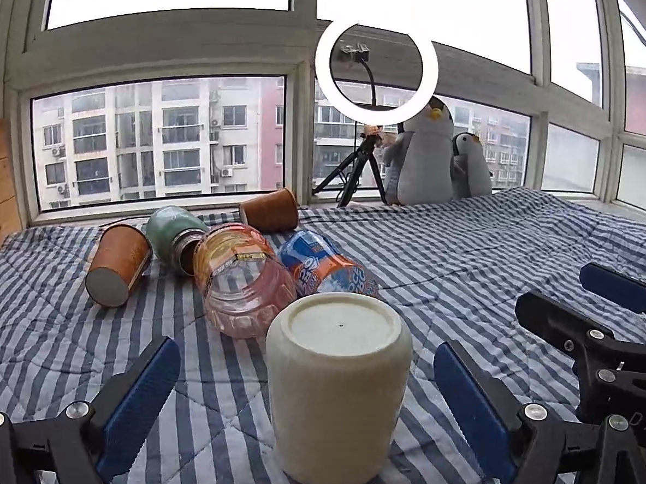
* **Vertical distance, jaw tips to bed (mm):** 105
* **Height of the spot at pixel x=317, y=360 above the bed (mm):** 94
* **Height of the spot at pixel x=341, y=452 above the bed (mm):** 40
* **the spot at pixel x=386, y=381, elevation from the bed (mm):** 84
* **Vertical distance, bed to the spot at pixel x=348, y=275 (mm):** 55
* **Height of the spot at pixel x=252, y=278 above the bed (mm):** 57
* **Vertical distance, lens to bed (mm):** 184
